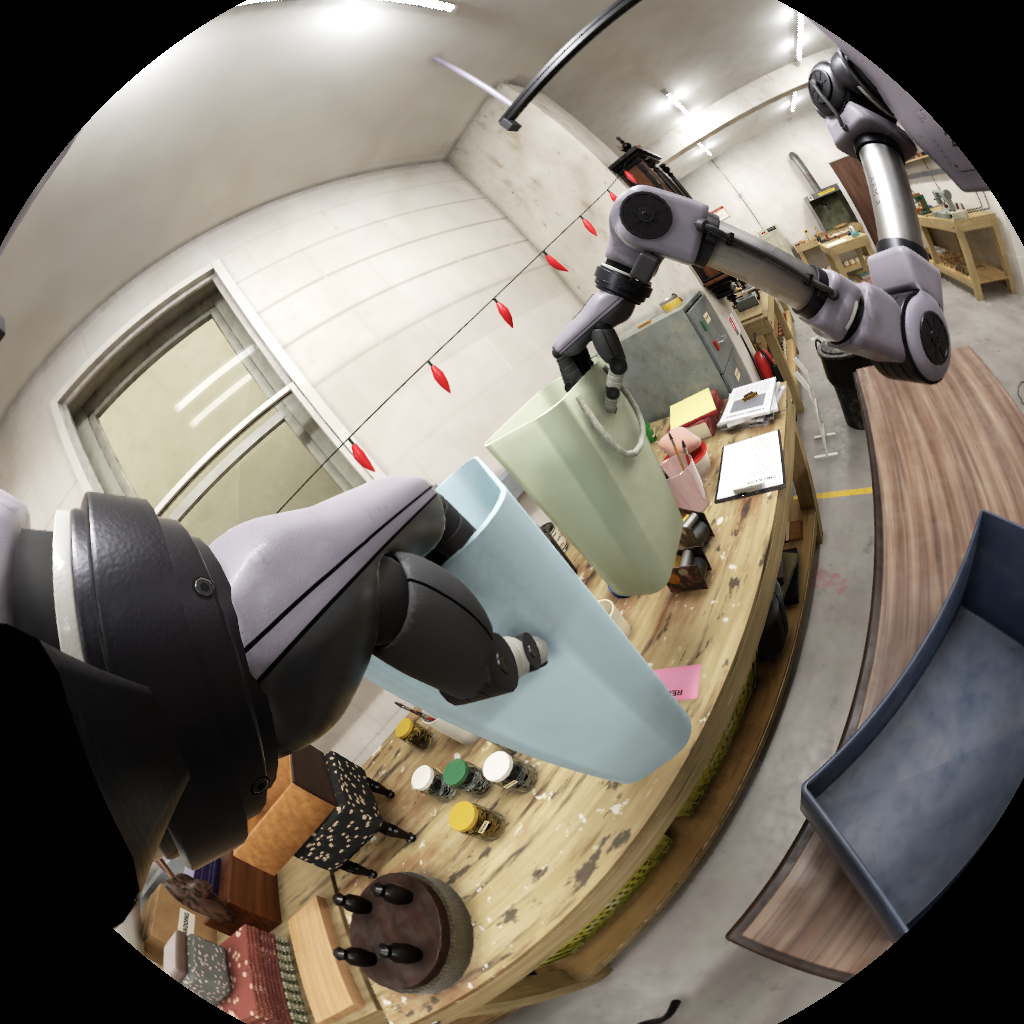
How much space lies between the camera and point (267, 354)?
98.6 cm

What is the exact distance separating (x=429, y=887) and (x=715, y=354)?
1980 millimetres

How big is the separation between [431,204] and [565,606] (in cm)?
219.0

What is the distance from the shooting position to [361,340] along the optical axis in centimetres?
116.9

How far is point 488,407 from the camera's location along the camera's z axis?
56.98 inches

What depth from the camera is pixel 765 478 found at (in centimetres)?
79.6

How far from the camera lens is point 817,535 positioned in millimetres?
1275

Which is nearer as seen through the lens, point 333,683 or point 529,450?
point 333,683

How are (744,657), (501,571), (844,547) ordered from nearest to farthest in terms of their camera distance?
(501,571) → (744,657) → (844,547)

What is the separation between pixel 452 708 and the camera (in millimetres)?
163

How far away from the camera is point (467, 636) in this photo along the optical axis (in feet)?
0.272

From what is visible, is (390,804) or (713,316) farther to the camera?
(713,316)

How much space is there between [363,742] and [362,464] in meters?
1.033

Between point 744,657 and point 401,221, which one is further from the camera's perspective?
point 401,221

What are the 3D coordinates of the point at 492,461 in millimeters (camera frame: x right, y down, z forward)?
(-81, -210, 1434)

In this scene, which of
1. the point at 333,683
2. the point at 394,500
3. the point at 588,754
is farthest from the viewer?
the point at 588,754

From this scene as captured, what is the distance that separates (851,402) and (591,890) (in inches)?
106.50

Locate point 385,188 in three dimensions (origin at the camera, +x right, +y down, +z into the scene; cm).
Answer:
(-69.3, -177.3, 122.6)

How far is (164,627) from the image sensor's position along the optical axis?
2.3 cm

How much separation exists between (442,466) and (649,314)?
1.455 meters

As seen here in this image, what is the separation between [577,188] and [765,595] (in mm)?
2053

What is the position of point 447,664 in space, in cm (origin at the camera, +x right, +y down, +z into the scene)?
(-1.6, 3.8, 8.0)

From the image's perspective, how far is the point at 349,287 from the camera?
1142mm
